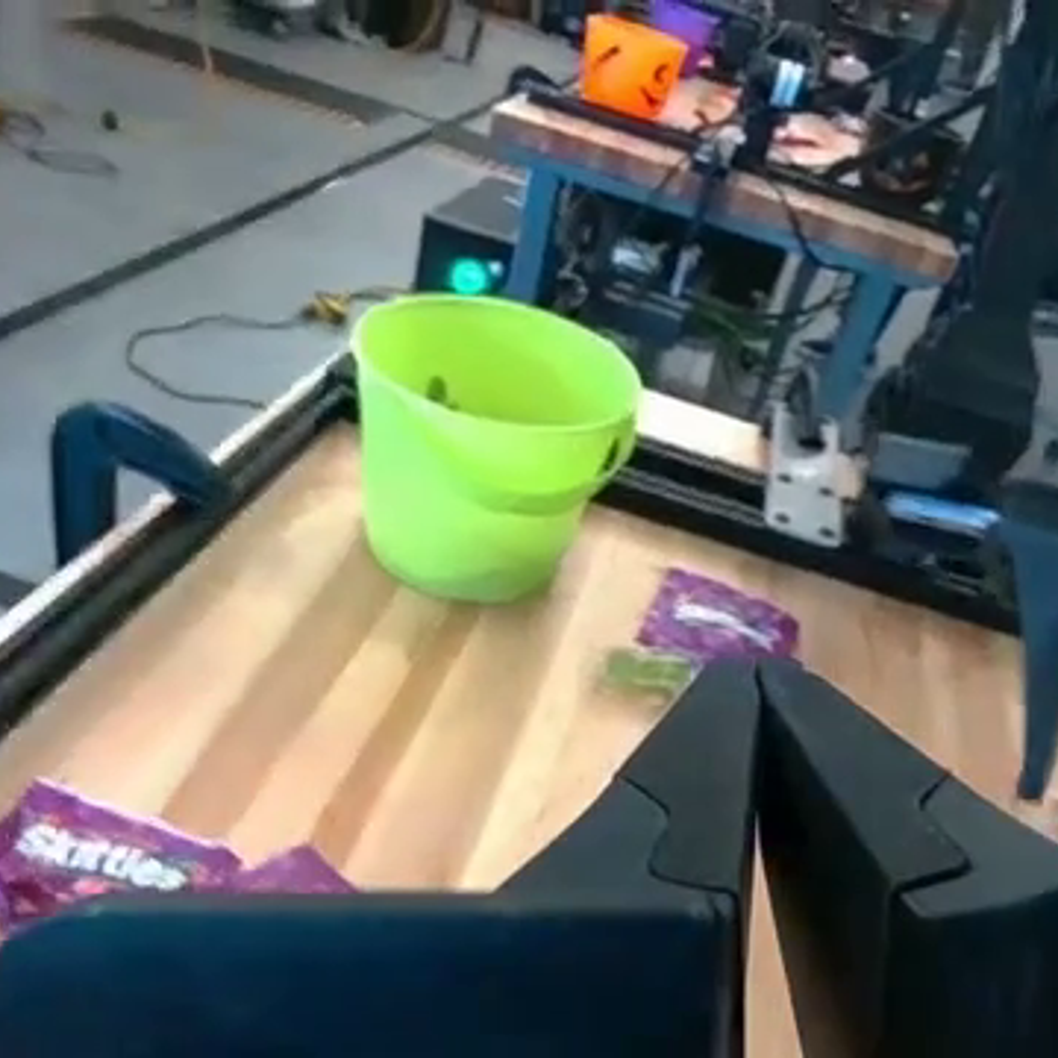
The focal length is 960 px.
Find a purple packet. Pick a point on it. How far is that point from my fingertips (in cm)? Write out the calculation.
Where the fingertips would meet: at (761, 703), depth: about 11.0 cm
Purple packet: at (709, 621), depth: about 53.3 cm
Forward = object depth - fingertip depth = 53.3 - 11.0 = 42.3 cm
Right of the fingertips: about 1.0 cm
Down from the fingertips: about 2.8 cm
Straight-line distance = sqrt(forward^2 + right^2 + down^2) = sqrt(42.3^2 + 1.0^2 + 2.8^2) = 42.4 cm
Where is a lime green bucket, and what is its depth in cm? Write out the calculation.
Location: (501, 392)
Opposite edges: (498, 301), (498, 601)
Apparent size = 601 - 301 = 300 px
Physical size: about 17.3 cm
Distance from the camera = focal length * physical size / apparent size = 960 * 17.3 / 300 = 55.4 cm
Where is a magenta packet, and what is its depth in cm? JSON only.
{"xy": [286, 868], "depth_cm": 34.8}
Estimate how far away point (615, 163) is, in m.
1.51
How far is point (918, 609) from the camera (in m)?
0.61
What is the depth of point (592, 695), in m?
0.47
